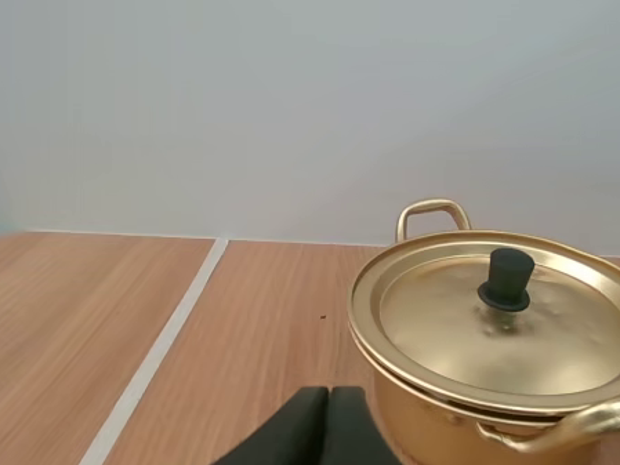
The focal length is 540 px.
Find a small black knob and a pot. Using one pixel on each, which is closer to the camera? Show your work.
Small black knob: pixel (504, 279), depth ~ 27.2 cm
Pot: pixel (470, 444), depth ~ 24.6 cm
Comparison: 24.6 < 27.2
Answer: pot
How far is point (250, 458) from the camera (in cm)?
8.4
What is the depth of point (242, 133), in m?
0.445
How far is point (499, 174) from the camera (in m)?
0.460
